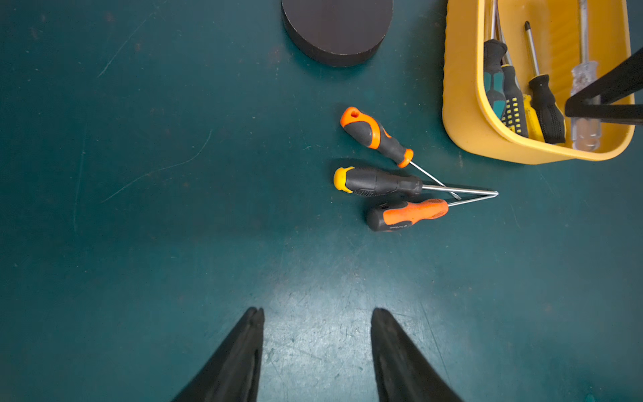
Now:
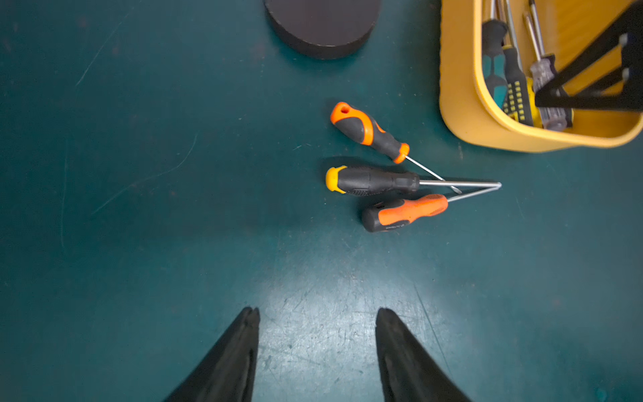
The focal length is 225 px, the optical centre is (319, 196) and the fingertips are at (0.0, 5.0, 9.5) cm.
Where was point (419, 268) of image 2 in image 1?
[419, 269]
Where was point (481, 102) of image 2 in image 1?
[482, 113]
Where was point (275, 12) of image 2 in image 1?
[291, 20]
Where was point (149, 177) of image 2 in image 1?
[164, 167]
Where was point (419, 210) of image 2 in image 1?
[422, 212]
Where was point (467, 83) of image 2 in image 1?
[470, 95]
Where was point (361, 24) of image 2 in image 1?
[372, 36]
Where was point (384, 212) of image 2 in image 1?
[389, 212]
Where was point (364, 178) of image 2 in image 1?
[371, 179]
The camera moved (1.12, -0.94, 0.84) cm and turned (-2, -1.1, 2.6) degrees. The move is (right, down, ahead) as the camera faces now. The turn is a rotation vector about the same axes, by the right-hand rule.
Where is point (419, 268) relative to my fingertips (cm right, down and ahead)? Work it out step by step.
Match in image 1: (419, 269)
Lens distortion: small
Corrected for the turn = (419, 269) rotated by (2, 1.1, -2.6) degrees = (426, 256)
Shift in y = 256 - 268 = -12 px
Pixels from centre = 256 - 196 = 60 px
Depth = (focal length · move down - pixels from centre · move ahead) / shift = (225 · (-0.94) - 60 · 0.84) / (-12) = (-211.5 - 50.4) / (-12) = -261.9 / (-12) = 21.8 cm
Right of the camera ≈ 9.8 cm
Down from the camera ≈ 6.5 cm
Offset = (right, down, depth) - fingertips = (9.8, 6.5, 21.8) - (0.0, 5.0, 9.5) = (9.8, 1.5, 12.3) cm
Would the fingertips close on that exact spot? no
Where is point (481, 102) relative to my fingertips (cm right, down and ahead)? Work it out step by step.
Match in image 1: (482, 113)
Lens distortion: small
Corrected for the turn = (482, 113) rotated by (2, 1.1, -2.6) degrees = (487, 95)
Shift in y = 95 - 102 = -7 px, too small to triangulate
Depth ≈ 18.0 cm
Right of the camera ≈ 13.0 cm
Down from the camera ≈ -7.1 cm
Offset = (right, down, depth) - fingertips = (13.0, -7.1, 18.0) - (0.0, 5.0, 9.5) = (13.0, -12.1, 8.5) cm
Would the fingertips close on that exact spot? no
